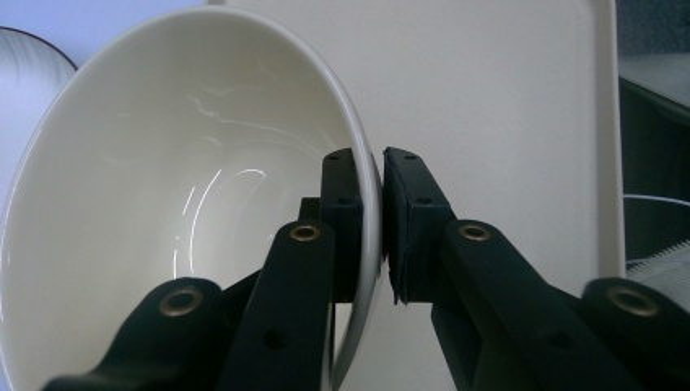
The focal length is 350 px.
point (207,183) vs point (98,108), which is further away Point (207,183)
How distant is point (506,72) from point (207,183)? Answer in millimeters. Roughly 195 millimeters
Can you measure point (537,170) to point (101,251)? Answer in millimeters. Roughly 219 millimeters
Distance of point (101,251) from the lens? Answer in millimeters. Roughly 121 millimeters
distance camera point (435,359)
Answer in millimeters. Roughly 182 millimeters
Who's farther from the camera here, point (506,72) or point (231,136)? Point (506,72)
